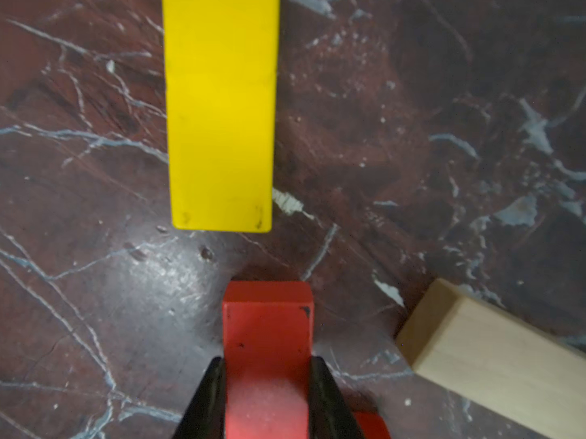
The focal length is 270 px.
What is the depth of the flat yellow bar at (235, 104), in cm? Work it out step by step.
Real size ≈ 2.9 cm
Edges: (166, 104), (275, 104)
Size in pixels = 275 − 166 = 109 px
Depth = focal length × real size ÷ size in pixels = 270 × 2.9 ÷ 109 = 7.2 cm
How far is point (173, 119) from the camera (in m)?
0.075
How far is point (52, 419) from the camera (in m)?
0.116
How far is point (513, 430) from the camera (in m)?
0.113
